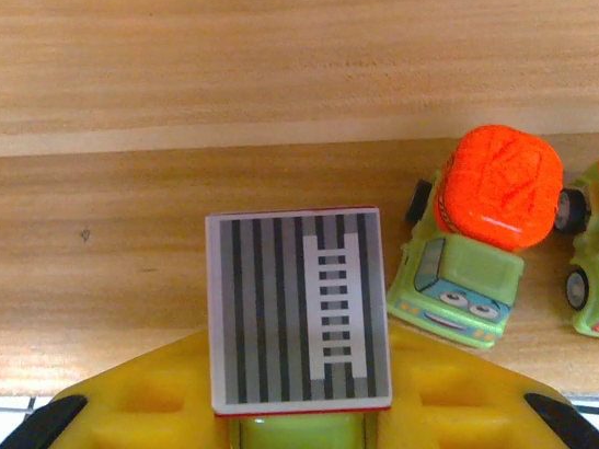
**Question:** What size is the truck located at x=486, y=207 along its longest edge (cm)? No need to be exact.
**Answer:** 5 cm.

